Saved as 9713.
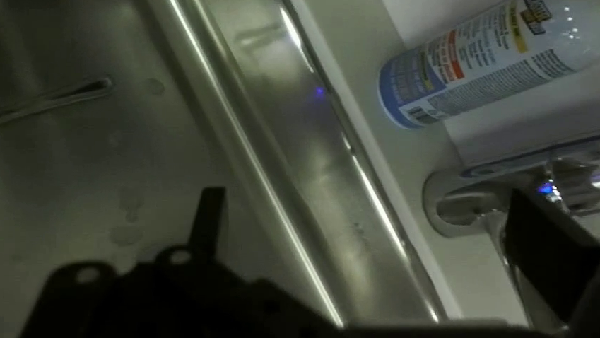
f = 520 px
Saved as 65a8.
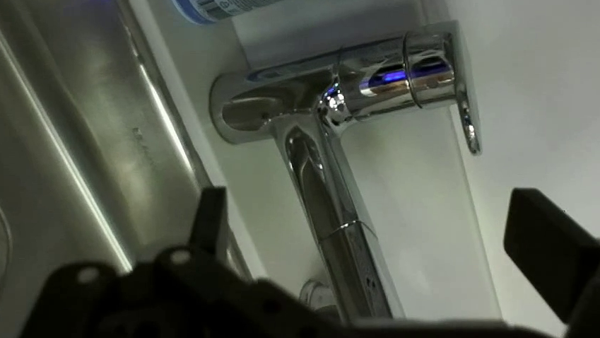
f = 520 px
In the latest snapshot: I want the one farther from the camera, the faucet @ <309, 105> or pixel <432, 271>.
Pixel <432, 271>.

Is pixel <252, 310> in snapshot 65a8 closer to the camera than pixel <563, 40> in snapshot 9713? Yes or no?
Yes.

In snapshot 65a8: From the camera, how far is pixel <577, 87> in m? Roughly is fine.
0.39 m.

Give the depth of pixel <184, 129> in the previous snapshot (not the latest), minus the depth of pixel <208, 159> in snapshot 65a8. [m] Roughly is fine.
0.14 m.

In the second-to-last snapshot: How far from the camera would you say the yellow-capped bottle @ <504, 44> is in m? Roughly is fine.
0.35 m.

